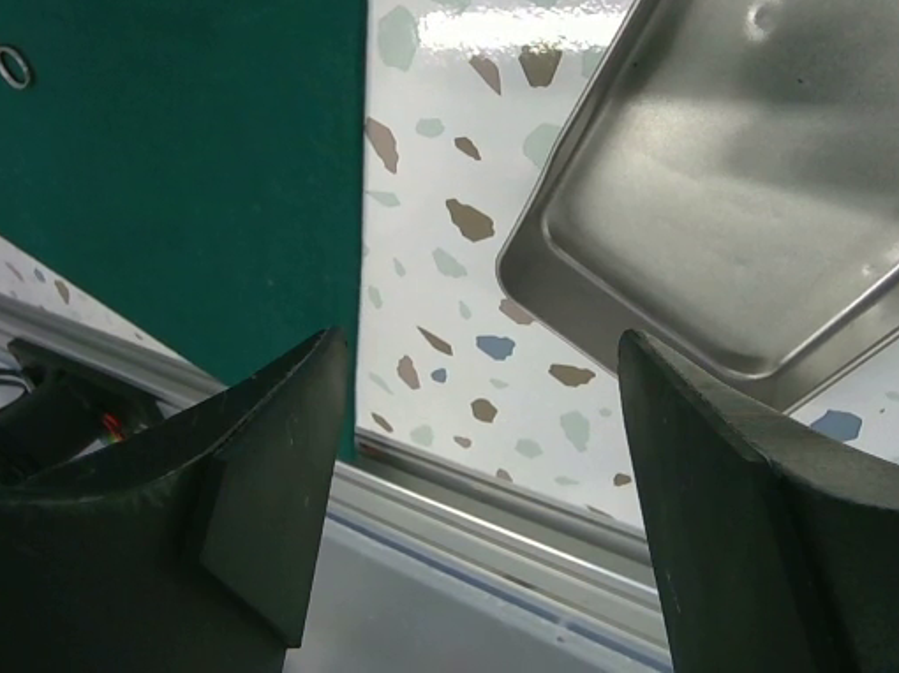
If a left-to-right scan line sweeps across the photo, does it pass the gripper before or after the scissors seen at (13, 69)? -> After.
If I poke the tray seen at (794, 161) on its right side, will it slide toward the centre of the photo? -> Yes.
